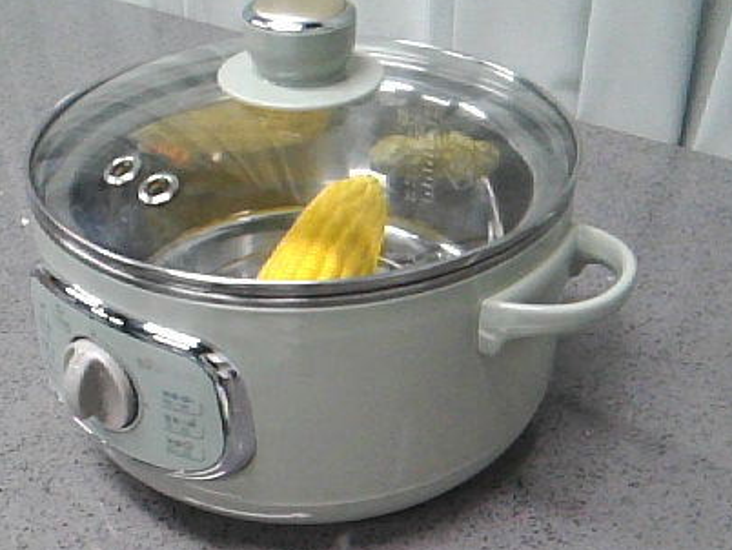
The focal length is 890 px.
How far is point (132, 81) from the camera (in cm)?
45.0
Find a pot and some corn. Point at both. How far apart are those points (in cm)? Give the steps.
Pot: at (330, 397), depth ≈ 33.6 cm
Corn: at (335, 237), depth ≈ 43.0 cm
Gap across the image ≈ 7.7 cm
Depth gap = 43.0 - 33.6 = 9.4 cm
Straight-line distance = √(gap across the image² + depth gap²) = √(7.7² + 9.4²) = 12.2 cm
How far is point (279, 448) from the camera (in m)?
0.351
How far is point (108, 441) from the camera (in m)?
0.378
